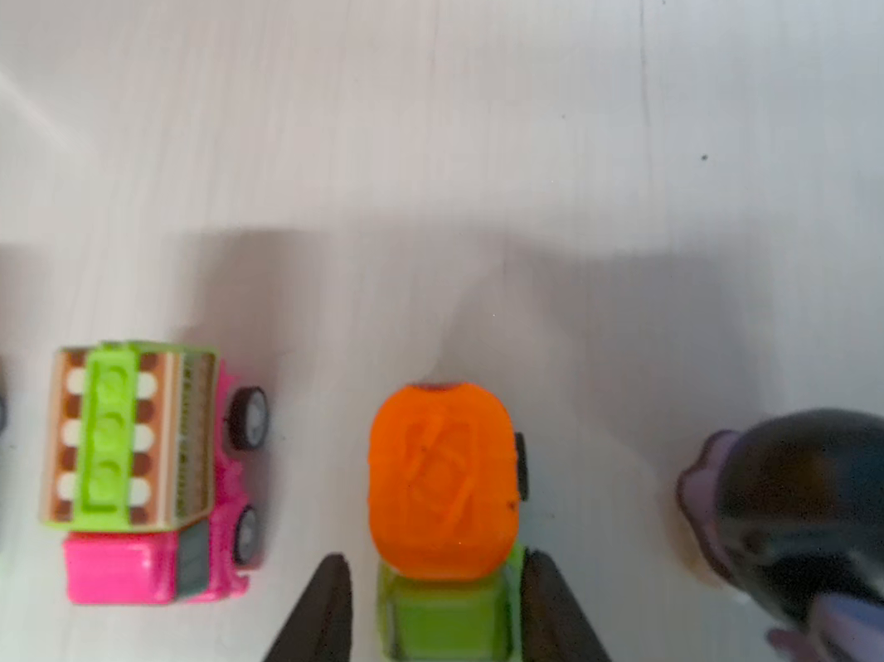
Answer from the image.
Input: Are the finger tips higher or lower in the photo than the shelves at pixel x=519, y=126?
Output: lower
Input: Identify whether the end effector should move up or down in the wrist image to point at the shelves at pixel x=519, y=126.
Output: up
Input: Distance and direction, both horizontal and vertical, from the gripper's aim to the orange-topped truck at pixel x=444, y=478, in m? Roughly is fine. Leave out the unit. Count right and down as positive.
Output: [+0.00, -0.02]
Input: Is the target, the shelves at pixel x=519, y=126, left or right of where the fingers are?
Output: right
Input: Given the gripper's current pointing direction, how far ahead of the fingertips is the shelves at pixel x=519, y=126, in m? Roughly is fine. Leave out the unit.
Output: 0.08
